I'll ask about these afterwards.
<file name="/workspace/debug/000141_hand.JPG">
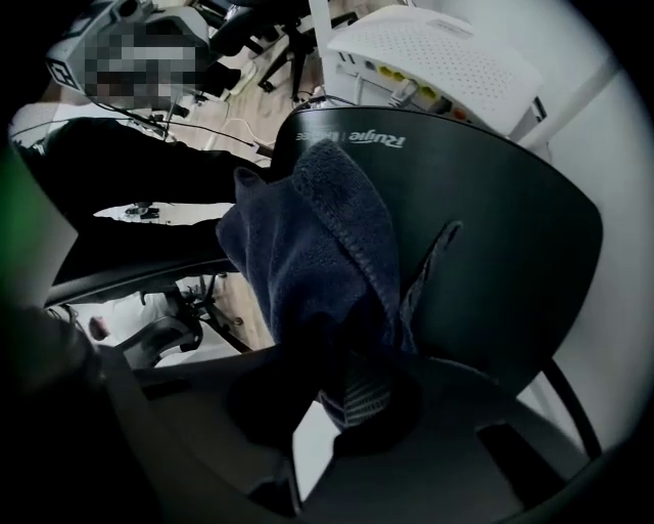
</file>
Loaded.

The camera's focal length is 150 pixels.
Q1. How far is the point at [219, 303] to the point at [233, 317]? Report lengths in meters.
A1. approximately 0.236 m

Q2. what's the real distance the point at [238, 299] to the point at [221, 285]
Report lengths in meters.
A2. approximately 0.261 m

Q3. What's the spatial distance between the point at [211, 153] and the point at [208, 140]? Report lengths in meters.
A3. approximately 1.243 m

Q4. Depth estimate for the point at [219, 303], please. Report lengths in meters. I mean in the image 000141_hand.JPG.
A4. approximately 1.179 m

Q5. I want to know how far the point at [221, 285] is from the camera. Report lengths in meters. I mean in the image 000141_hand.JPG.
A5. approximately 1.101 m

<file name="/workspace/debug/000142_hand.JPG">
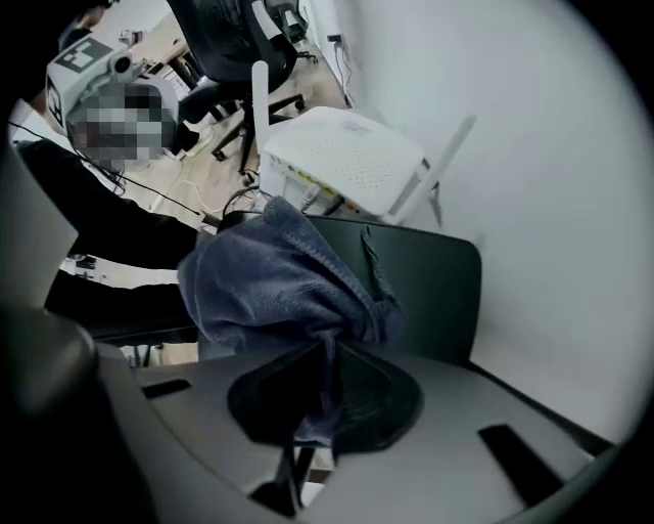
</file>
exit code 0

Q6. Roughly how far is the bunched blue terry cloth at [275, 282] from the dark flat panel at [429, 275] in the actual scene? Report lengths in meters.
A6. approximately 0.122 m

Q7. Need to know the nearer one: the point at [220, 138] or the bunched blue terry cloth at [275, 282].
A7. the bunched blue terry cloth at [275, 282]

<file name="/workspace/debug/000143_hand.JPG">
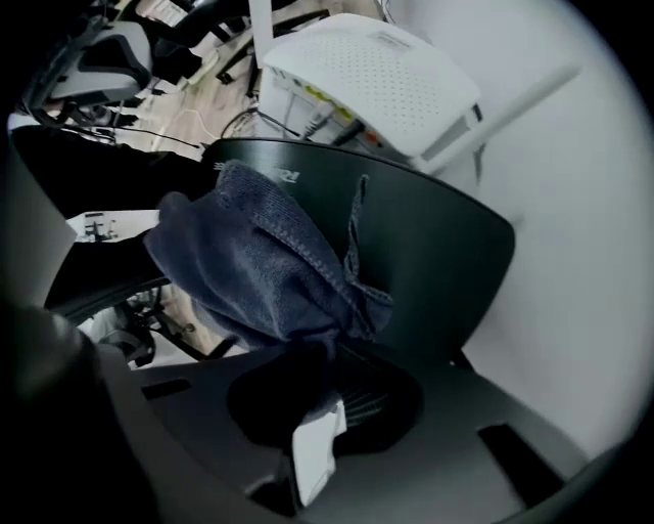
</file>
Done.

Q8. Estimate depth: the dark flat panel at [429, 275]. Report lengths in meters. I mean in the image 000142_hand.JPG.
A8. approximately 0.113 m

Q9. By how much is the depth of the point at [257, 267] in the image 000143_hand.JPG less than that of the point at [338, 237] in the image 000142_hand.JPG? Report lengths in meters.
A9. 0.024 m

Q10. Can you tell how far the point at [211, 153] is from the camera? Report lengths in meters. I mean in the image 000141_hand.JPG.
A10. approximately 0.315 m

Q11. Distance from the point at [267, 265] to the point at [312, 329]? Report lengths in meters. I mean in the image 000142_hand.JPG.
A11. approximately 0.057 m

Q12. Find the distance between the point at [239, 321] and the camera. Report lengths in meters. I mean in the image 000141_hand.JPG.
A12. approximately 1.035 m

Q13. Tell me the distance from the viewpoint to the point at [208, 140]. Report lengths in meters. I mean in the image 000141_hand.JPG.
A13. approximately 0.958 m

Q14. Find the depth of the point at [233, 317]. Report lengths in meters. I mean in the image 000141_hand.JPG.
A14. approximately 1.091 m

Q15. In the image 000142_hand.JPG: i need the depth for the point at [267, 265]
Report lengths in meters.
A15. approximately 0.111 m

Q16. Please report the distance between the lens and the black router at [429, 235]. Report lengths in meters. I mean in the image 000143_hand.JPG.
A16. approximately 0.084 m

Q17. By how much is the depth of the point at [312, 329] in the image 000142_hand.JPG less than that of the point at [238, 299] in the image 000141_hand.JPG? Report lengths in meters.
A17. 0.896 m

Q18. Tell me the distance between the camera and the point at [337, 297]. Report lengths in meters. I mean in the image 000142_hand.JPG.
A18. approximately 0.107 m

